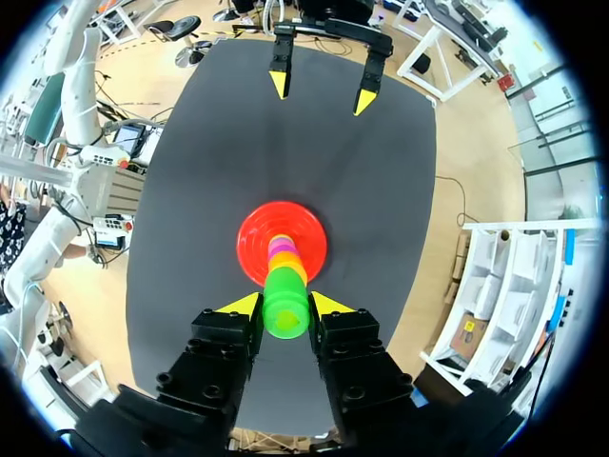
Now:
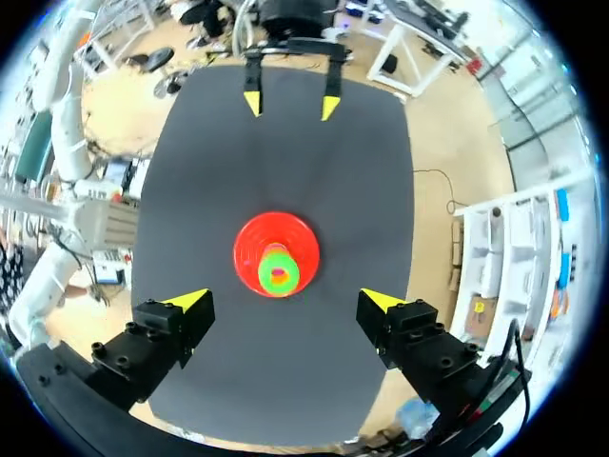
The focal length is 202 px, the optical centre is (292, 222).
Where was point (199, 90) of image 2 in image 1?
[222, 63]
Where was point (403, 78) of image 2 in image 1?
[434, 81]
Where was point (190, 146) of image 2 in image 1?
[206, 120]
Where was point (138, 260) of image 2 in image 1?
[138, 232]
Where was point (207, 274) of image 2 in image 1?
[209, 255]
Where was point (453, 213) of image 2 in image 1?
[462, 226]
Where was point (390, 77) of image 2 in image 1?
[420, 77]
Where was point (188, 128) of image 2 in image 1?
[206, 101]
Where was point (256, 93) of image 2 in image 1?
[283, 74]
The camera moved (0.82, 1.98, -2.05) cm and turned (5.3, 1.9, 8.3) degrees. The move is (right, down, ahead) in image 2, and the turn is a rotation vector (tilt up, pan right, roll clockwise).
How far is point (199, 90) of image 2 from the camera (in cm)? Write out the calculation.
In image 1: (222, 63)
Lens distortion: too large to triangulate
Depth by eye: about 43.8 cm
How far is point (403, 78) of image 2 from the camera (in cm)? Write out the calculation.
In image 1: (434, 81)
Lens distortion: too large to triangulate
Depth by eye: about 145.5 cm
